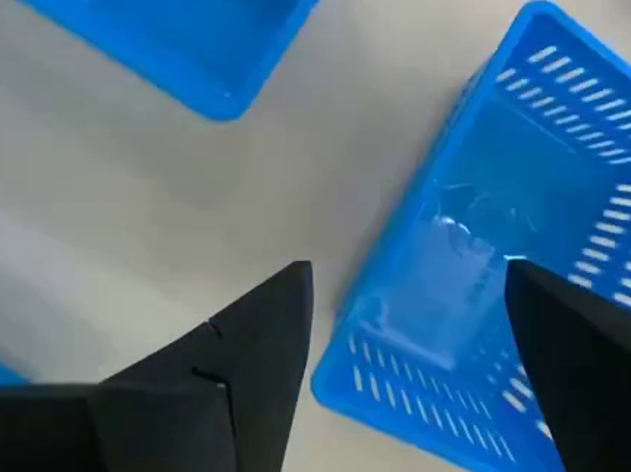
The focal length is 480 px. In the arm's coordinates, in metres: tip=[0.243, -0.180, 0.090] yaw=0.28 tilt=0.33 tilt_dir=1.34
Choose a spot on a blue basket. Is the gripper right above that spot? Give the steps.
Blue basket: at (556, 222)
Where the gripper would land: (362, 232)
Error right in the picture ≈ 0.091 m
Error up in the picture ≈ 0.003 m
Picture right, in the arm's axes = (cos(yaw), sin(yaw)) = (cos(0.28), sin(0.28)) = (0.961, 0.276)
Picture up, in the arm's axes = (-sin(yaw), cos(yaw)) = (-0.276, 0.961)
Move = error right * picture right + error up * picture up = 0.091 * (0.961, 0.276) + 0.003 * (-0.276, 0.961) = (0.087, 0.028) m
New position = tip + move = (0.243, -0.180) + (0.087, 0.028) = (0.330, -0.152) m
Distance to move = sqrt(0.087^2 + 0.028^2) = 0.091 m
Lined up (within 0.02 m)? 0.091 >= 0.02, so no
